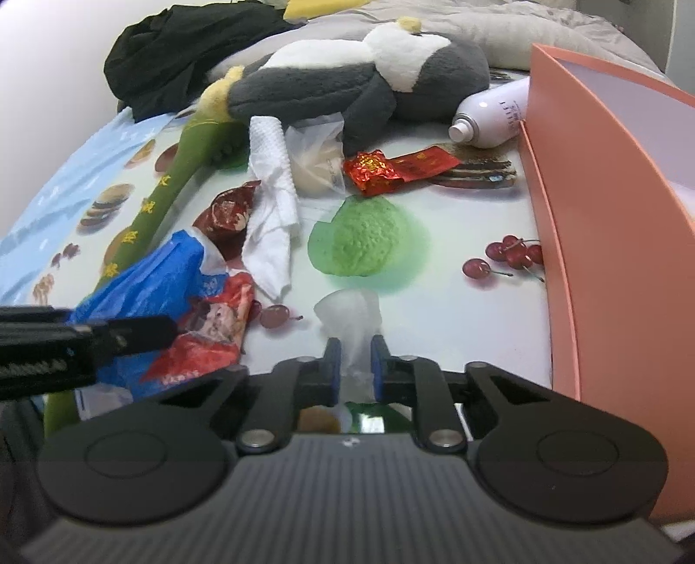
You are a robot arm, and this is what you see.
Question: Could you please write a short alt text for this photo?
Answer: A black robot gripper faces a printed surface scattered with wrappers, a plush toy and a pink container.

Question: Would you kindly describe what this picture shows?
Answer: A black gripper is in front of a surface printed with food pictures, holding crumpled wrappers, white tissue-like pieces, a grey and white plush toy, a white bottle lying on its side and a large pink container.

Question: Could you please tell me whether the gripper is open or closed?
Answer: Slightly open

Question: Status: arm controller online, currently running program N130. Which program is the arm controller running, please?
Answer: Program N130

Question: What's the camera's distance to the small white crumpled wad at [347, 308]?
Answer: 15.4 centimeters

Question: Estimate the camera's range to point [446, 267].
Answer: 20.9 centimeters

